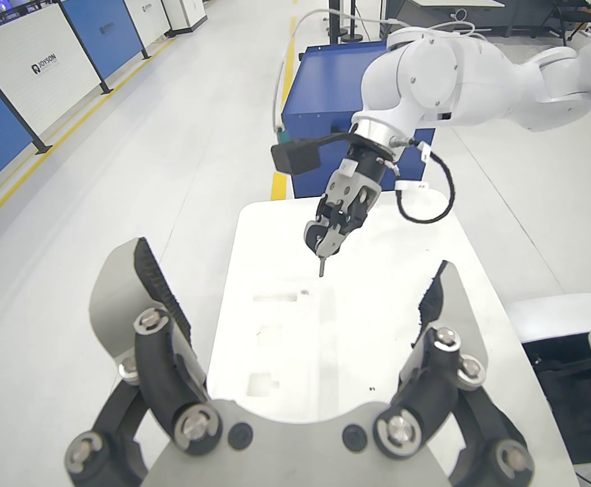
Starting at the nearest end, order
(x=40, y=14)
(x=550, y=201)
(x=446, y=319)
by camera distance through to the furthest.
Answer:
(x=446, y=319), (x=550, y=201), (x=40, y=14)

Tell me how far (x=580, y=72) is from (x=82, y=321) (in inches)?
74.74

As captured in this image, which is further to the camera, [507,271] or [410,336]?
[507,271]

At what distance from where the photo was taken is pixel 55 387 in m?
1.138

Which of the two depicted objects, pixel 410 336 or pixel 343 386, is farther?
pixel 410 336

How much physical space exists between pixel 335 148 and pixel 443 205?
1.121 feet

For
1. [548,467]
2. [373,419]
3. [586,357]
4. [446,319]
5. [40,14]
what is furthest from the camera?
[40,14]

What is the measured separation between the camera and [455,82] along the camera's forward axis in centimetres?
30.6

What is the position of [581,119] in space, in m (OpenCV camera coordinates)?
(2.353, -1.024, 2.012)

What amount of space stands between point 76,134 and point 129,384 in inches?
151.04

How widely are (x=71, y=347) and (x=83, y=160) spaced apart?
1.955 metres

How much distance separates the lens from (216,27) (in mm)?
5238

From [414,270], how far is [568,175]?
6.174 ft

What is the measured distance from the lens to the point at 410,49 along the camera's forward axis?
286 millimetres

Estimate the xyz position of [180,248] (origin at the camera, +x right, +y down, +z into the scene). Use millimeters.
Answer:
(-680, 28, 1588)

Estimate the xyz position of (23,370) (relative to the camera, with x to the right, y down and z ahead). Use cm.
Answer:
(-132.0, 61.1, 120.4)

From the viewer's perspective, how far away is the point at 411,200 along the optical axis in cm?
76.7

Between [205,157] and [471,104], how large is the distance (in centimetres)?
216.9

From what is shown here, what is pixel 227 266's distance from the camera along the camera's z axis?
146.1 centimetres

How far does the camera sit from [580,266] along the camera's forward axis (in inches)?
48.27

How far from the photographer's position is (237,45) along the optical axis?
4209mm

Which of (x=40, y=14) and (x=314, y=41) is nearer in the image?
(x=40, y=14)

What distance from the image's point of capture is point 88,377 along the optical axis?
1152 mm
